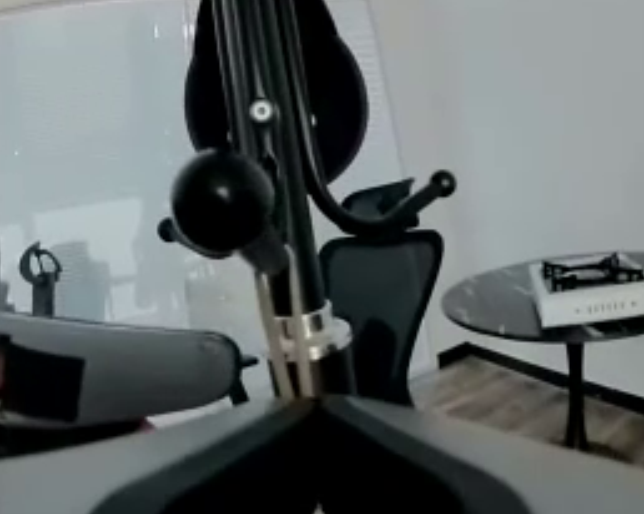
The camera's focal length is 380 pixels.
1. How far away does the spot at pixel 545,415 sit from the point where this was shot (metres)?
1.54 m
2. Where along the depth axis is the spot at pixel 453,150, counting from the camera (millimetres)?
2036 mm
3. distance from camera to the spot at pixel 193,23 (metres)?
1.68 m
